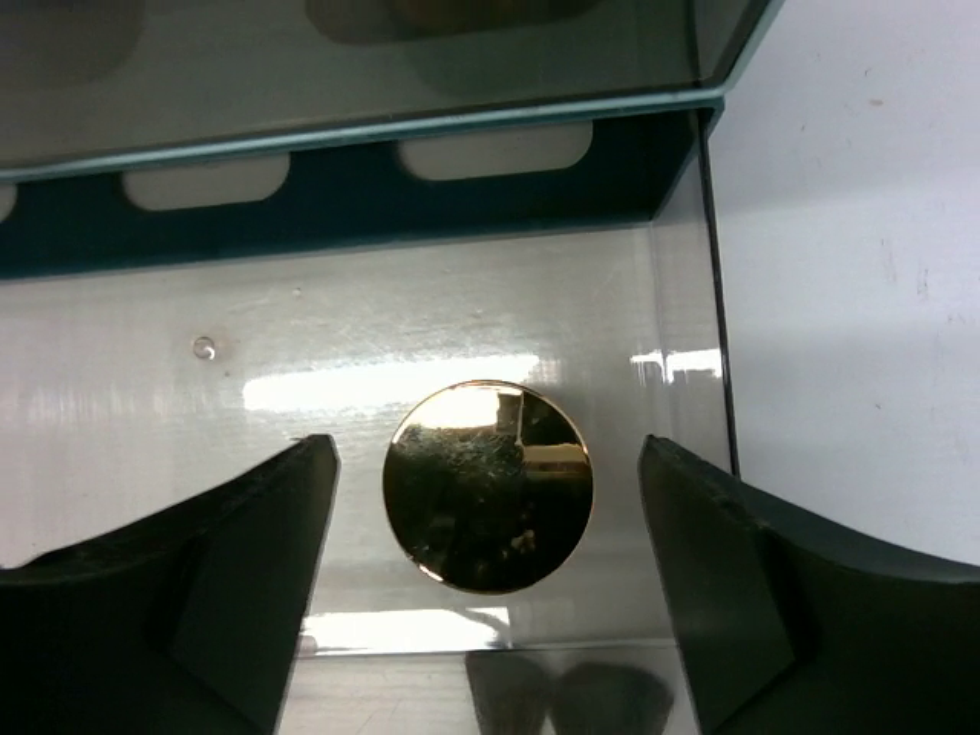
Q: Before I do anything, I need to know how wide the gold jar is. (Unit: cm)
If it isn't there, say "missing".
A: 5.3 cm.
Q: What is the distance between the camera and the open drawer at pixel (153, 383)? (Unit: cm)
If it isn't there, say "missing".
A: 22.2 cm.
